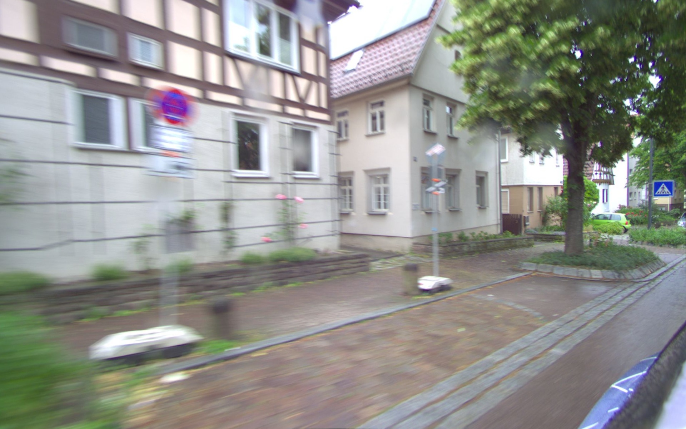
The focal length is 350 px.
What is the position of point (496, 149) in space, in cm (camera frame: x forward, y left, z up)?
(1563, -696, 258)

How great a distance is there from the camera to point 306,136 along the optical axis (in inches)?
374

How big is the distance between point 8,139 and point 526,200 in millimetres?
19627

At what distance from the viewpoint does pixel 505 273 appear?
8272 millimetres

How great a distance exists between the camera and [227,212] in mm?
6847

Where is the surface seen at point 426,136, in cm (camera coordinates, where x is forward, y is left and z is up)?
(1172, -291, 236)

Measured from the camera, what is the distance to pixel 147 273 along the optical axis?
5525 millimetres

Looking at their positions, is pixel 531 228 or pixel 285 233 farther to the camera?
pixel 531 228

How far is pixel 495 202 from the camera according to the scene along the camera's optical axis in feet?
51.0

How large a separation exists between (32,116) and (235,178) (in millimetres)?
3114

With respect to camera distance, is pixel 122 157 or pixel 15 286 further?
pixel 122 157

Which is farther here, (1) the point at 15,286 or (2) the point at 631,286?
(2) the point at 631,286

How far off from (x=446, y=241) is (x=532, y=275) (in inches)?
161

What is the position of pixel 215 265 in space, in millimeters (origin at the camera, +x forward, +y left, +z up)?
(6459, 2242, -963)

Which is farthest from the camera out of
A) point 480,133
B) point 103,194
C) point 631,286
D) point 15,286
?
point 480,133

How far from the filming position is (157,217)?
594 cm

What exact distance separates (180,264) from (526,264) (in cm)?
805

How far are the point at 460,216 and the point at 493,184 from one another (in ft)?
10.7

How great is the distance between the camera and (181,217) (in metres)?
6.25

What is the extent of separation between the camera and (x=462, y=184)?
1351 centimetres

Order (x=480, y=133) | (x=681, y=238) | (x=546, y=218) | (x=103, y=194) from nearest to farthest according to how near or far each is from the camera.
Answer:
(x=103, y=194) → (x=480, y=133) → (x=681, y=238) → (x=546, y=218)

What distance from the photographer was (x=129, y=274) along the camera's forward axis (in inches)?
208

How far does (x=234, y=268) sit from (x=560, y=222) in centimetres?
1966
